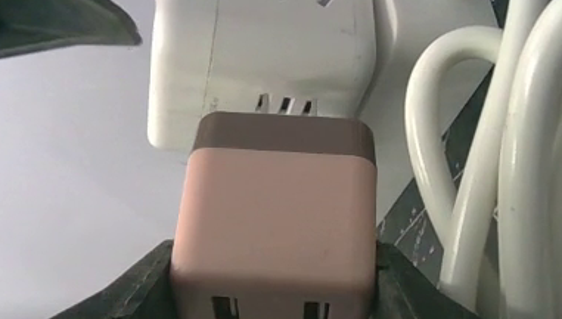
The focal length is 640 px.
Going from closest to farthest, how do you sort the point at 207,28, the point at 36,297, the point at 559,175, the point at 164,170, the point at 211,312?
the point at 559,175
the point at 211,312
the point at 207,28
the point at 164,170
the point at 36,297

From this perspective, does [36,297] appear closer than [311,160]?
No

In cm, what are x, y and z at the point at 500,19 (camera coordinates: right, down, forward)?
(6.1, -3.8, 17.4)

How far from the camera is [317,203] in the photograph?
5.01 inches

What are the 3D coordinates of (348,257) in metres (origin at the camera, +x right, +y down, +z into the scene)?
(0.013, 0.019, 0.120)

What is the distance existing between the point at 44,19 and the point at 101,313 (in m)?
0.146

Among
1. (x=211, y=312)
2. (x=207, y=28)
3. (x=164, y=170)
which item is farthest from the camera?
(x=164, y=170)

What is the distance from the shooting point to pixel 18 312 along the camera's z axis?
0.890m

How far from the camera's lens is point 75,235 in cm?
82.5

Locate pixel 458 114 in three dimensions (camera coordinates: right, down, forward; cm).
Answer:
(5.3, -1.3, 19.0)

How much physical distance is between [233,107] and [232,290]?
0.062 metres

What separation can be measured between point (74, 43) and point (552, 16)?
164 mm

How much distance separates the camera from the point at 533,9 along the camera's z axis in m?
0.108

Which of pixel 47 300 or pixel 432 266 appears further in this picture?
pixel 47 300

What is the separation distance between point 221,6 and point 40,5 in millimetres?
78

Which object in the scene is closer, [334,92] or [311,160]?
[311,160]

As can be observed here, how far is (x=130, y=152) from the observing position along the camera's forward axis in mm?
766

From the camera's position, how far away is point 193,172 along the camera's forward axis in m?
0.133

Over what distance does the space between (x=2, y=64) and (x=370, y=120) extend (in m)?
0.593

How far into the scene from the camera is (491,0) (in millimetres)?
178

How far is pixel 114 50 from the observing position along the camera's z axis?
0.689 m

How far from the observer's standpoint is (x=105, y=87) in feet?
2.337

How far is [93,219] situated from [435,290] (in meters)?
0.756
